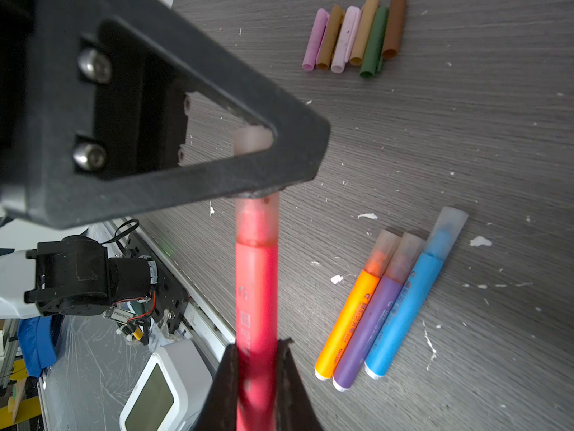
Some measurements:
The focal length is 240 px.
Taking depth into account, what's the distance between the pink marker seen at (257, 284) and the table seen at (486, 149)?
about 19.9 cm
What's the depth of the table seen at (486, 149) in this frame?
about 19.2 cm
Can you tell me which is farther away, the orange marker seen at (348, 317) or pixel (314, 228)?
pixel (314, 228)
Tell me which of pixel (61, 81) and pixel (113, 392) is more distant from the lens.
pixel (113, 392)
